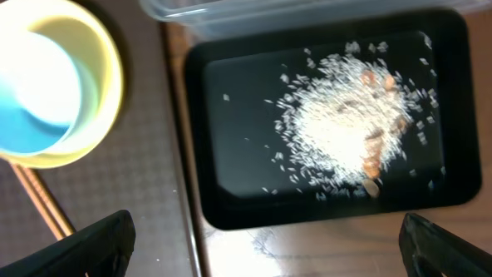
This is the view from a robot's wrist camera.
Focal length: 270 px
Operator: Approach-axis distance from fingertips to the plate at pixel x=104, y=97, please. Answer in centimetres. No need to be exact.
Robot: 22 centimetres
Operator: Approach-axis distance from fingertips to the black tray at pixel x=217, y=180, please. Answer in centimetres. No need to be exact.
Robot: 19 centimetres
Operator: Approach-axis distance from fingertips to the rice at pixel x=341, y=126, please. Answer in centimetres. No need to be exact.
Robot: 20 centimetres
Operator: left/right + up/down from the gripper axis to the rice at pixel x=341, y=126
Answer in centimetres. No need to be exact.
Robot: 8 centimetres right / 4 centimetres down
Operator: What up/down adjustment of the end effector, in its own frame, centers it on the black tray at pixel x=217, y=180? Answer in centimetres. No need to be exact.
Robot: 10 centimetres down
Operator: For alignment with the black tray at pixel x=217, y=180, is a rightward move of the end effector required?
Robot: No
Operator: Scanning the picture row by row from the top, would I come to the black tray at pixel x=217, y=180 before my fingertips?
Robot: Yes
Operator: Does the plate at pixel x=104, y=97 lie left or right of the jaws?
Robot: Left
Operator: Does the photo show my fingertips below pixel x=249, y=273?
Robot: No
